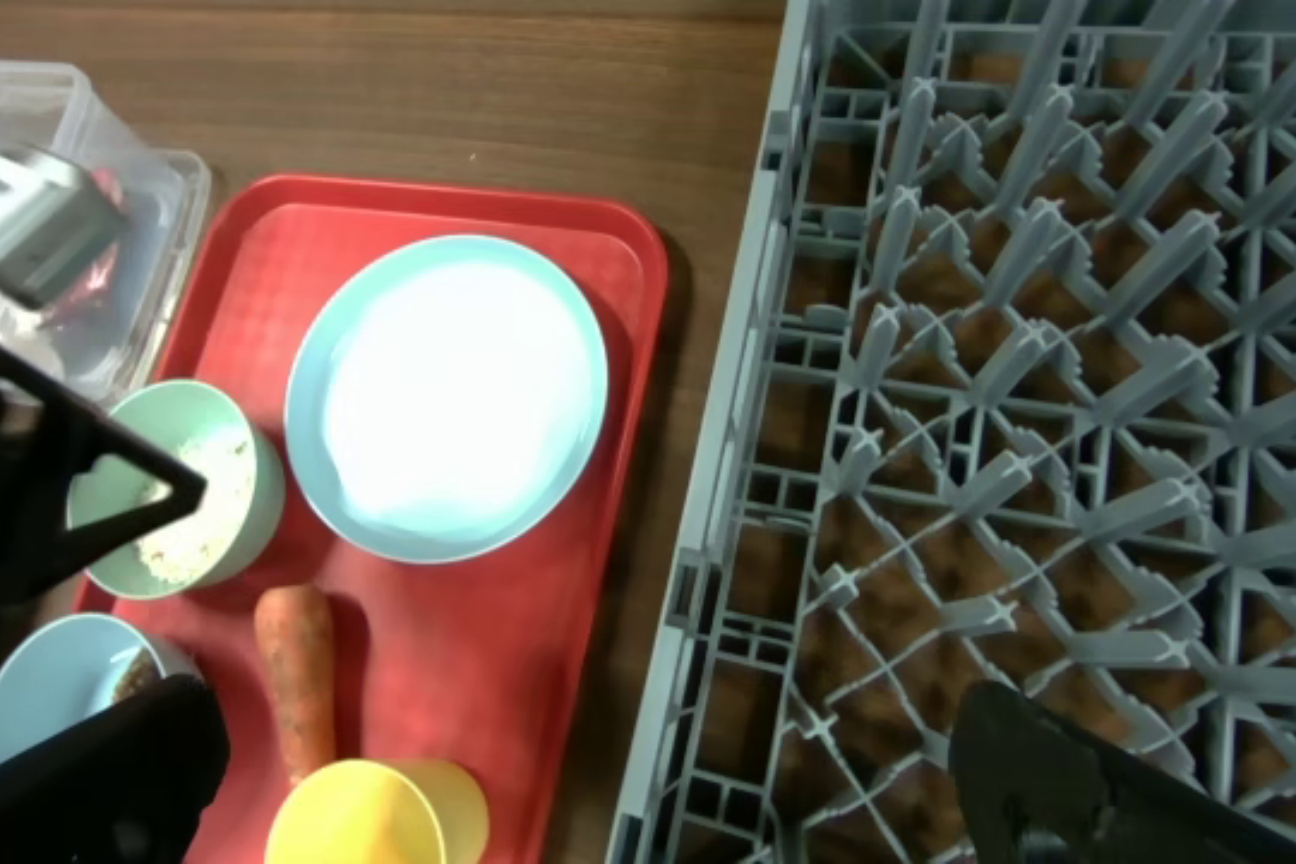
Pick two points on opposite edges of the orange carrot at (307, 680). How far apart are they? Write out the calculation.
Real span ≈ 2.9 cm
Endpoints: (272, 689), (333, 675)
Apparent span = √((333 − 272)² + (689 − 675)²) = 63 px
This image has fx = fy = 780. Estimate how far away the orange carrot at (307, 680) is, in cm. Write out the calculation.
Depth = focal length × real span ÷ apparent span = 780 × 2.9 ÷ 63 = 35.9 cm
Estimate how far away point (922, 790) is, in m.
0.33
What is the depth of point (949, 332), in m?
0.37
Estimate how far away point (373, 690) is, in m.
0.40
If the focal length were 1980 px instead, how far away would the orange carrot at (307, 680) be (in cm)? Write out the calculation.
Depth = focal length × real span ÷ apparent span = 1980 × 2.9 ÷ 63 = 91.1 cm
